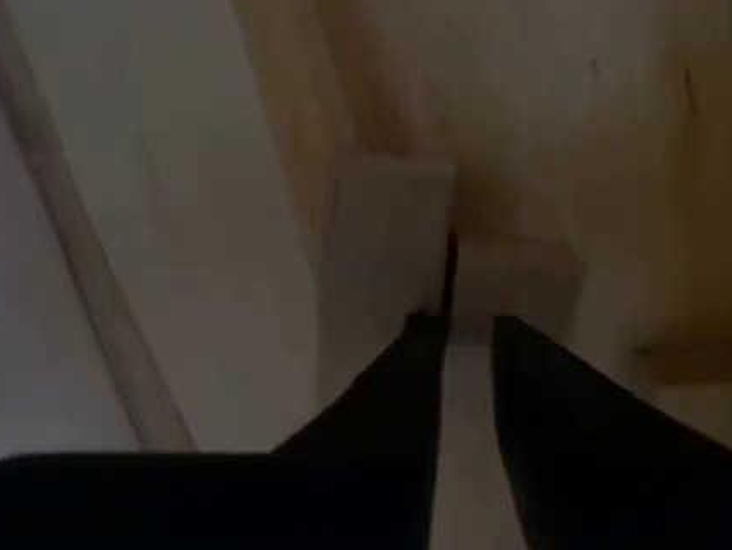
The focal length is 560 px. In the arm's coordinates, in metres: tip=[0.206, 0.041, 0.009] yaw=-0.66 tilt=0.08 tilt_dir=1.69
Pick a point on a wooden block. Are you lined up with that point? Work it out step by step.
Wooden block: at (385, 246)
Spot straight below the gripper: (472, 337)
Offset right in the picture ≈ -0.017 m
Offset up in the picture ≈ 0.019 m
Picture right, in the arm's axes = (cos(yaw), sin(yaw)) = (cos(-0.66), sin(-0.66)) = (0.790, -0.613)
Picture up, in the arm's axes = (-sin(yaw), cos(yaw)) = (0.613, 0.790)
Move = offset right × picture right + offset up × picture up = -0.017 × (0.790, -0.613) + 0.019 × (0.613, 0.790) = (-0.002, 0.025) m
New position = tip + move = (0.206, 0.041) + (-0.002, 0.025) = (0.204, 0.066) m
Distance to move = √((-0.002)² + 0.025²) = 0.025 m
Lined up (within 0.02 m)? 0.025 ≥ 0.02, so no
